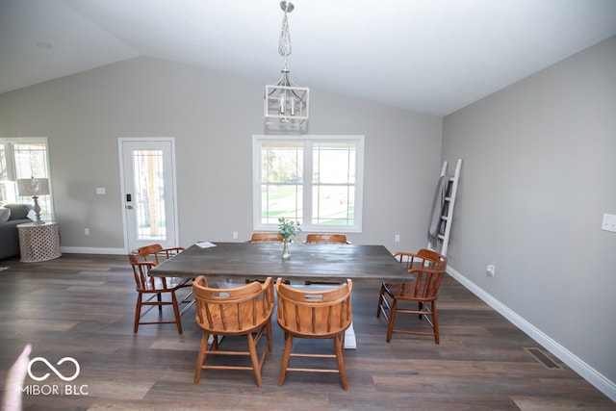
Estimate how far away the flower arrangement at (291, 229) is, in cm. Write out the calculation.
Opposite edges: (289, 218), (289, 241)
Actual size ≈ 20.0 cm
Apparent size = 241 - 218 = 23 px
Focal length ≈ 260 px
Distance from the camera = focal length · actual size / apparent size = 260 · 20.0 / 23 = 226.1 cm
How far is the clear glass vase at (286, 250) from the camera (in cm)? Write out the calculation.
Opposite edges: (286, 238), (286, 259)
Actual size ≈ 18.7 cm
Apparent size = 259 - 238 = 21 px
Distance from the camera = focal length · actual size / apparent size = 260 · 18.7 / 21 = 231.5 cm
